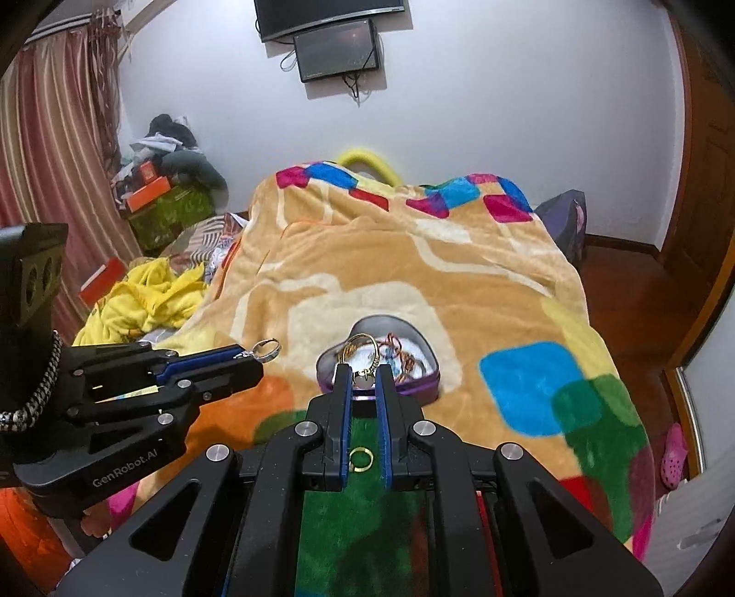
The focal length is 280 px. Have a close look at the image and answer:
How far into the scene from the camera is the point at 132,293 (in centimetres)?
53.6

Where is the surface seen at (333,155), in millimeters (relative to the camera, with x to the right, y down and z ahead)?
(-135, -805, 1391)

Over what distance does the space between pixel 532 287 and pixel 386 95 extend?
4.139 feet

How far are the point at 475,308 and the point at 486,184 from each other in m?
0.532

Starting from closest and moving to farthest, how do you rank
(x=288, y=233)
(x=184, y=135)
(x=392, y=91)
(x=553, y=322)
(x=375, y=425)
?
(x=375, y=425), (x=553, y=322), (x=288, y=233), (x=392, y=91), (x=184, y=135)

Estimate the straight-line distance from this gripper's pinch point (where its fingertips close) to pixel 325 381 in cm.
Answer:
9.9

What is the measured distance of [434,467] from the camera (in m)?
0.064

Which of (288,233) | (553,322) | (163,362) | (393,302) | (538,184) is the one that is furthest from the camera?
(538,184)

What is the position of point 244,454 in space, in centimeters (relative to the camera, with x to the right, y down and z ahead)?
(-3.3, 4.4, 7.0)

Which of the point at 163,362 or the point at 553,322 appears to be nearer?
the point at 163,362

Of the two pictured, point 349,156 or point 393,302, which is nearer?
point 393,302

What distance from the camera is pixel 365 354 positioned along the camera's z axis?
256mm

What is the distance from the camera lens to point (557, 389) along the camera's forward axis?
0.651 feet

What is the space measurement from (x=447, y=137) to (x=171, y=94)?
1.767 m

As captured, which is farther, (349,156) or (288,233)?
(349,156)

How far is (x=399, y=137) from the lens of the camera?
1253 millimetres

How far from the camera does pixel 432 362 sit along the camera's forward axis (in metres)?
0.217

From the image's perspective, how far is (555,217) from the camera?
1.088 metres

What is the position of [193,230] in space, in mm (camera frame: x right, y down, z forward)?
(-757, -340, 1120)

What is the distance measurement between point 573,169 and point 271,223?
1.543 metres

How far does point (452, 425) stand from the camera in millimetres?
196

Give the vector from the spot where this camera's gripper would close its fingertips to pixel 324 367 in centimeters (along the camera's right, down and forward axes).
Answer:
(-2.9, 1.6, 10.4)

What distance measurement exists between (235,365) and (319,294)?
0.226 m

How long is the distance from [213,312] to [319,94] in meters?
1.340

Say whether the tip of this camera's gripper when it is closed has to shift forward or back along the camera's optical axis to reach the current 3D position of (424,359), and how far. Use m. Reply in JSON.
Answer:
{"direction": "forward", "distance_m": 0.098}

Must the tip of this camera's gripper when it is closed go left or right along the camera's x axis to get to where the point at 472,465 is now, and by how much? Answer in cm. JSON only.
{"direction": "right", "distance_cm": 3.1}

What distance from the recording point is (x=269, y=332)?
1.048ft
